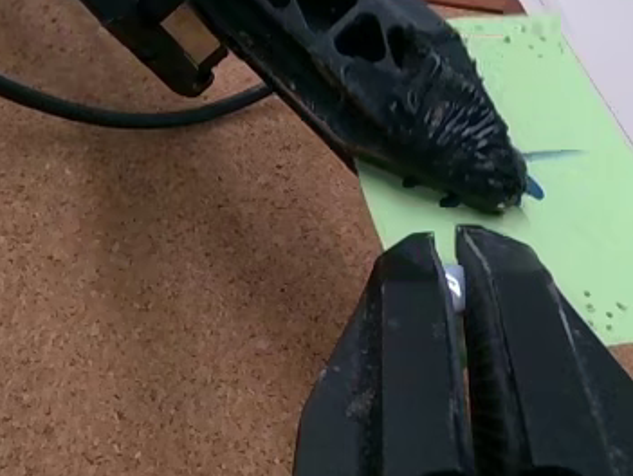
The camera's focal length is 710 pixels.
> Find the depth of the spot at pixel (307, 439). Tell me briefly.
About 6.5 centimetres from the camera.
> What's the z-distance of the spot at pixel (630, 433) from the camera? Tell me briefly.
Roughly 6.2 centimetres from the viewpoint.
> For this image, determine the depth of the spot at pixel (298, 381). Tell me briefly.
Approximately 19.8 centimetres.
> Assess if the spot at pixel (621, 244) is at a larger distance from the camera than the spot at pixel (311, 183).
nope
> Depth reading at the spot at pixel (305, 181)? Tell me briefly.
24.3 centimetres.
